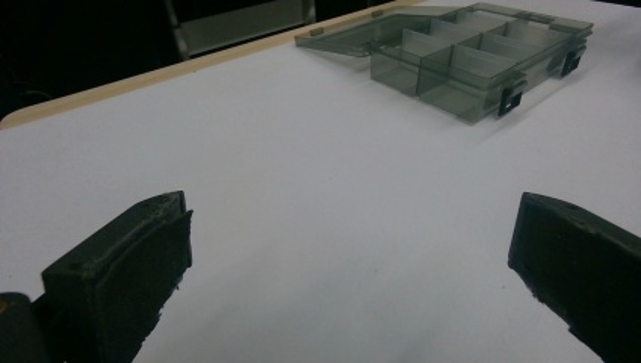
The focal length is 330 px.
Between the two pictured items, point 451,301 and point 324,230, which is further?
point 324,230

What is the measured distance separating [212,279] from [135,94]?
0.274 meters

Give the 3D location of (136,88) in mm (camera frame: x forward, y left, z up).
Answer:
(374, 211, 107)

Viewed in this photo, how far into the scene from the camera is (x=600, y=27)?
435 millimetres

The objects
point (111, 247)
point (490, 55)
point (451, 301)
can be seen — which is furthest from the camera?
point (490, 55)

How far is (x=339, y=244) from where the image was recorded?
0.201 m

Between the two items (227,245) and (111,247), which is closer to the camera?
(111,247)

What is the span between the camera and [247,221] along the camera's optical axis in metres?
0.219

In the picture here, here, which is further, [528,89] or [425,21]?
[425,21]

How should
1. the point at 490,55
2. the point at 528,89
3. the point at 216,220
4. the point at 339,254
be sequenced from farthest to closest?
the point at 528,89, the point at 490,55, the point at 216,220, the point at 339,254

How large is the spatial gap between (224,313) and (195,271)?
0.034 m

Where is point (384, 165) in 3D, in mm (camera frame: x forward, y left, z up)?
(253, -49, 12)

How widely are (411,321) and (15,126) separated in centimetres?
40.7

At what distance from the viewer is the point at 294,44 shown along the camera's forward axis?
446mm

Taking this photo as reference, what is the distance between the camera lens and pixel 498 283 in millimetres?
176

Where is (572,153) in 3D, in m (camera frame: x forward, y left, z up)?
(0.251, -0.194, 0.022)

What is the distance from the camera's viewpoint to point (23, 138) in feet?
1.019

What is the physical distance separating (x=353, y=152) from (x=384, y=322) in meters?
0.140

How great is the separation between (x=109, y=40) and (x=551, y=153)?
2.874 feet

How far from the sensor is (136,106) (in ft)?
1.125

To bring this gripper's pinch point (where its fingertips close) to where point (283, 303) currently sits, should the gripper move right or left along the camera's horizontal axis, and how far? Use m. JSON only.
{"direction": "left", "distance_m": 0.030}

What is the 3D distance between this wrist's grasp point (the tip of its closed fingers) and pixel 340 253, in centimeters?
9.0

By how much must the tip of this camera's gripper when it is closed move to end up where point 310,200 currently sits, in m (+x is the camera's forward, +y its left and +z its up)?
(0.116, 0.017, -0.006)

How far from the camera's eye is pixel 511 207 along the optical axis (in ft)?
0.706

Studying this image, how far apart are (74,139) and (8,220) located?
0.319 feet

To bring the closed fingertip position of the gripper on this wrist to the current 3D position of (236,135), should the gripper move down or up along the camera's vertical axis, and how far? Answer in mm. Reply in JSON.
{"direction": "up", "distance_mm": 49}

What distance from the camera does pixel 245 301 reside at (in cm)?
17.7
